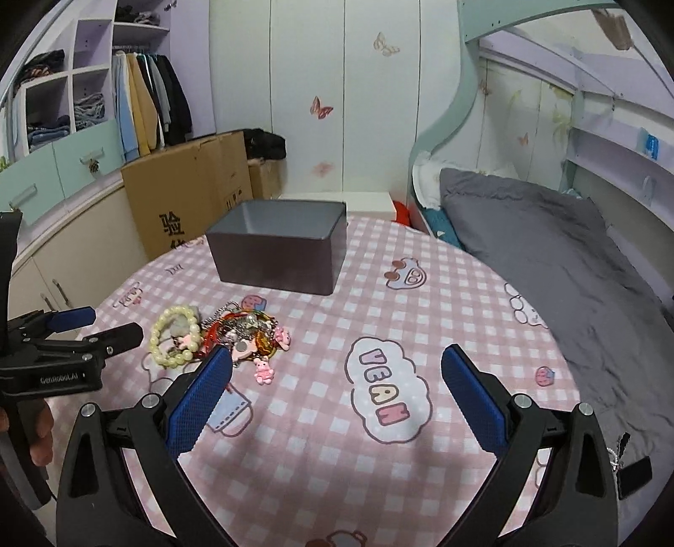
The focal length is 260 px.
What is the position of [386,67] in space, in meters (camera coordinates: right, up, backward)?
(0.256, 1.053, -1.006)

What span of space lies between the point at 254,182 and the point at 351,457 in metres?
1.184

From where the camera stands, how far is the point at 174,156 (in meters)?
0.662

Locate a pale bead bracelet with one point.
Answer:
(175,335)

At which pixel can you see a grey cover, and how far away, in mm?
(548, 253), 679 mm

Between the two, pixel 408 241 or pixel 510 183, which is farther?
pixel 510 183

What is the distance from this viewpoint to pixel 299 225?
0.835ft

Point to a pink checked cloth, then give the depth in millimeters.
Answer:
(329, 421), 162 millimeters

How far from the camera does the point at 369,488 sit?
4.71 inches

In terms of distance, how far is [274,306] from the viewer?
0.257 m

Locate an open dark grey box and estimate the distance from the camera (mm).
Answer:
[280,246], 242 mm

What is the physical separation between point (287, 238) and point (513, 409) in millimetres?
216

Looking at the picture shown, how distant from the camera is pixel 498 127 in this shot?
1.100m

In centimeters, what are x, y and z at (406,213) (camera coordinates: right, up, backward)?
(38.2, 33.4, -136.7)

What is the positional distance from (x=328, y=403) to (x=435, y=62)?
151.3 centimetres

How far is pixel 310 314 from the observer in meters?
0.249

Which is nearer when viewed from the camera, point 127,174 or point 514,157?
point 127,174

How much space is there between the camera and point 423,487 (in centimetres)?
11.6

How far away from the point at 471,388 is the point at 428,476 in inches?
3.83

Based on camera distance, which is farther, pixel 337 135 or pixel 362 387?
pixel 337 135

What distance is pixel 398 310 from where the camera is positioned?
24.9 centimetres
